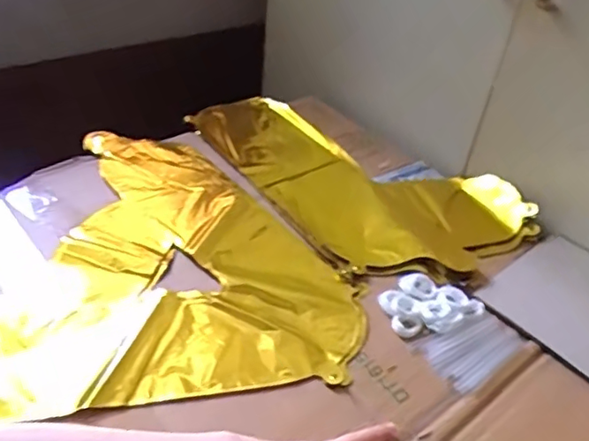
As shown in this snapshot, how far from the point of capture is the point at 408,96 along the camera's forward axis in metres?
1.13

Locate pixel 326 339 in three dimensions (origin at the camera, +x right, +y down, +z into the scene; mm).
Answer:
(28, 103, 496)

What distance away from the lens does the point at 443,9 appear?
1.02 m

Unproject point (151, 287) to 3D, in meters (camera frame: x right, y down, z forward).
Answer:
(-0.133, 0.063, 0.529)

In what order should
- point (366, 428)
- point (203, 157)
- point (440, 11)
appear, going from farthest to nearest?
point (440, 11)
point (203, 157)
point (366, 428)

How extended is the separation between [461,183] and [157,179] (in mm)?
377

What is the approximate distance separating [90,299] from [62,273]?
4.0 centimetres

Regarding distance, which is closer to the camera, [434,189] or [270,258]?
[270,258]

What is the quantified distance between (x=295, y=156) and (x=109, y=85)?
244mm

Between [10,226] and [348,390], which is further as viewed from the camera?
[10,226]

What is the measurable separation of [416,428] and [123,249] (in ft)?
1.04

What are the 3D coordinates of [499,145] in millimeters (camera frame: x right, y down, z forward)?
(240, -88, 668)

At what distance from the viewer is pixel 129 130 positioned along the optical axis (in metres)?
0.74

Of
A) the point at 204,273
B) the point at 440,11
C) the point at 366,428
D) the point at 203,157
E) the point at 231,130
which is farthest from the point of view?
the point at 440,11

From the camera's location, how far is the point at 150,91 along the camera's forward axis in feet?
2.34

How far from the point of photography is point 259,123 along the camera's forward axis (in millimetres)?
833

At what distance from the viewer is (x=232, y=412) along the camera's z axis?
17.37 inches

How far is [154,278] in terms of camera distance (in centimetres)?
53.7

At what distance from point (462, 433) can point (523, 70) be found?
39.5 centimetres

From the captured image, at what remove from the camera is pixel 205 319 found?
0.50m

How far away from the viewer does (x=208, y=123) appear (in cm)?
77.4

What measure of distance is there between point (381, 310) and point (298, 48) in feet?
1.88

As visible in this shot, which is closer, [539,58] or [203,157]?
[539,58]
